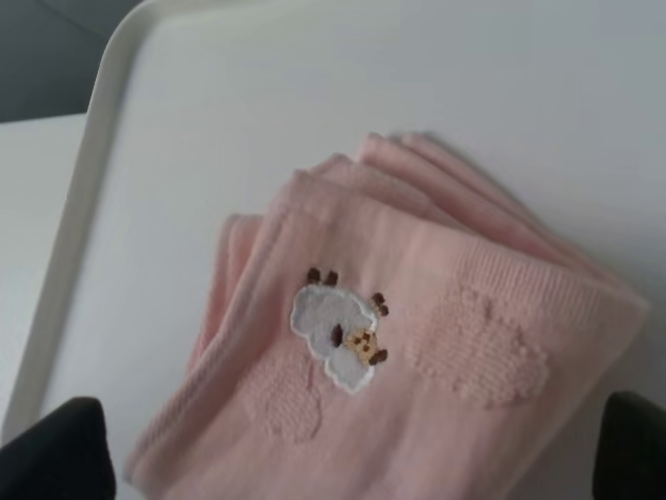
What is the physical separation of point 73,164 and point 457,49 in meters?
0.237

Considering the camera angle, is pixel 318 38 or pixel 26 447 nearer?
pixel 26 447

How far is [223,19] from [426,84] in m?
0.130

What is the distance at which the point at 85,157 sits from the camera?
14.04 inches

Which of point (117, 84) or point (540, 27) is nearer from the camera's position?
point (540, 27)

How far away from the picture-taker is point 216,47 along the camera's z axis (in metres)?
0.329

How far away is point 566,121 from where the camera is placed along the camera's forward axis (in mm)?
226

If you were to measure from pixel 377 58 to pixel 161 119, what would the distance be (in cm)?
12.9

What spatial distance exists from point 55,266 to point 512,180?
0.831 ft

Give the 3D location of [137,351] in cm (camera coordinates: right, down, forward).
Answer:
(-9.6, 4.9, 31.1)

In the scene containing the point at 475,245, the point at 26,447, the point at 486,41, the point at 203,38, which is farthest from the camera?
the point at 203,38

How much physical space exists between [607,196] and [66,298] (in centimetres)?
27.1

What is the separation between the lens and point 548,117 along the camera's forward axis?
230 millimetres

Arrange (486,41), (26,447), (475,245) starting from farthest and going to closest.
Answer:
(486,41), (475,245), (26,447)

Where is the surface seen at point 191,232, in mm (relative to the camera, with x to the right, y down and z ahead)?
(-70, -9, 312)

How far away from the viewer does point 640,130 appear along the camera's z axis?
0.212m

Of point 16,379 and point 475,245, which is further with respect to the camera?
point 16,379

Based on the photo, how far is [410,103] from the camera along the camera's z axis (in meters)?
0.262

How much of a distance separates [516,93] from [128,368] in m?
0.218

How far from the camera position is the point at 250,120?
307mm

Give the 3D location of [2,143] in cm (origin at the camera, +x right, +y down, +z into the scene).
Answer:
(-21.6, -7.0, 41.6)

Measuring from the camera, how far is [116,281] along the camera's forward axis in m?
0.330

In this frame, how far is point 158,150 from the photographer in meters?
0.337
